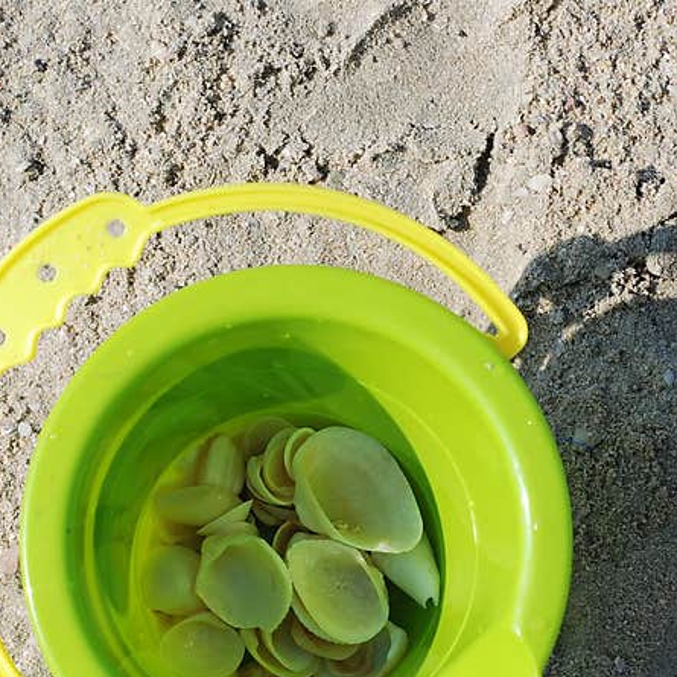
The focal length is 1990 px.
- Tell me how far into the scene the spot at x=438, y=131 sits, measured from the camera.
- 30.8 in
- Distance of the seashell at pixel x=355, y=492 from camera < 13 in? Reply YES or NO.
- NO
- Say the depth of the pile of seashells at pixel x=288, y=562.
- 28.2 in
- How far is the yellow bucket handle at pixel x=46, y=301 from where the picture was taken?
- 27.1 in
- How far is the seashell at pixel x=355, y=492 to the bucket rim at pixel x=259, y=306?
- 3.3 in
